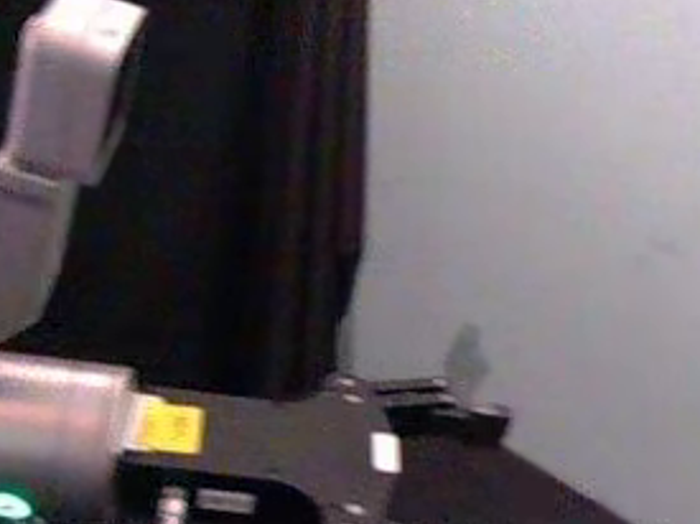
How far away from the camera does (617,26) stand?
670 millimetres

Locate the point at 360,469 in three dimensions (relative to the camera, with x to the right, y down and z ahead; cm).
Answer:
(0.4, 7.3, 34.8)

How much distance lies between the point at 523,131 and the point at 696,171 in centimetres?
18.3

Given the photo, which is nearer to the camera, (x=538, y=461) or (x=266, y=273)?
(x=538, y=461)

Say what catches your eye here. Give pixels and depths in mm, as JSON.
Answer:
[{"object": "table", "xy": [456, 494], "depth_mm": 678}]

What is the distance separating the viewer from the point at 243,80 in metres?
1.008

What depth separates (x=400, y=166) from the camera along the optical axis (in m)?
0.935

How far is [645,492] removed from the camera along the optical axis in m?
0.642

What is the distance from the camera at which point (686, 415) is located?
0.610m

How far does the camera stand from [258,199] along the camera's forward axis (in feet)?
3.354

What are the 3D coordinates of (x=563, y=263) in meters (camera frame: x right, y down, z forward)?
(0.154, 0.001, 0.719)

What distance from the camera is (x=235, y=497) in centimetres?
34.1

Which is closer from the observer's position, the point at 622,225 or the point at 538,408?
the point at 622,225

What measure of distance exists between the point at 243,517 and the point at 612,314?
39.7 cm

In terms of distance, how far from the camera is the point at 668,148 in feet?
2.058

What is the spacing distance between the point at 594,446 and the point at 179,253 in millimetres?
491

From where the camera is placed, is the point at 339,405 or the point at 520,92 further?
the point at 520,92

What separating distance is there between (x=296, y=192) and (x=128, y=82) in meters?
0.698
